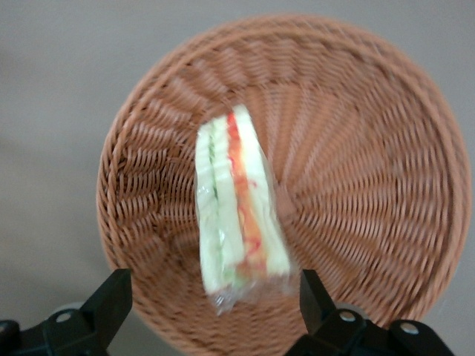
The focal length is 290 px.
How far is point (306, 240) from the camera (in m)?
0.272
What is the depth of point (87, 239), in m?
0.292
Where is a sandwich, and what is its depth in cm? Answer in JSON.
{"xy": [234, 215], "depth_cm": 17.5}
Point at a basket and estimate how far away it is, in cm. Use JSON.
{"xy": [364, 142], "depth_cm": 25.6}
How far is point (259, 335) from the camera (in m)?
0.265
